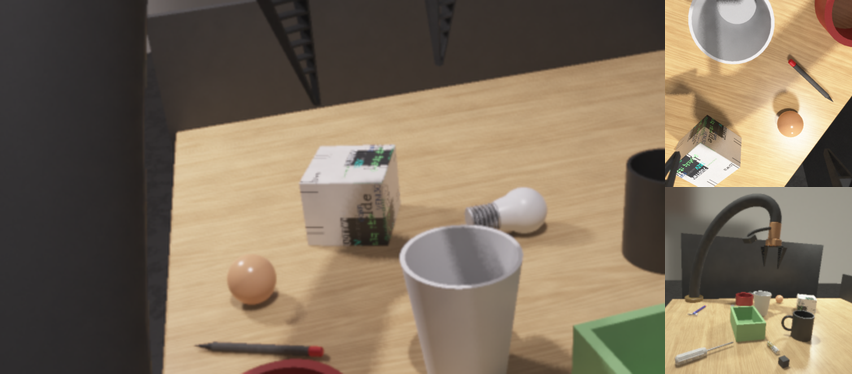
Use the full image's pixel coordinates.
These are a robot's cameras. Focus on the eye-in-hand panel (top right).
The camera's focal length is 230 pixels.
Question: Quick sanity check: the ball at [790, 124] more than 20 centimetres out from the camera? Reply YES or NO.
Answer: YES.

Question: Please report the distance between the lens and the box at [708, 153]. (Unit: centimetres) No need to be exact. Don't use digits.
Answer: Thirty-five centimetres.

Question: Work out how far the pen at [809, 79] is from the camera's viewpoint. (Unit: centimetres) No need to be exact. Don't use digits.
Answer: Thirty-five centimetres.

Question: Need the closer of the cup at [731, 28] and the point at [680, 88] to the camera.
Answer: The cup at [731, 28].

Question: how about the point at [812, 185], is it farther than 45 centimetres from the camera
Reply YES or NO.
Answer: YES.

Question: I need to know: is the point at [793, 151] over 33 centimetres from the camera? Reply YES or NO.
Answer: YES.

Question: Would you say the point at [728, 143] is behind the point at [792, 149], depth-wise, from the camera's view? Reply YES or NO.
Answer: NO.

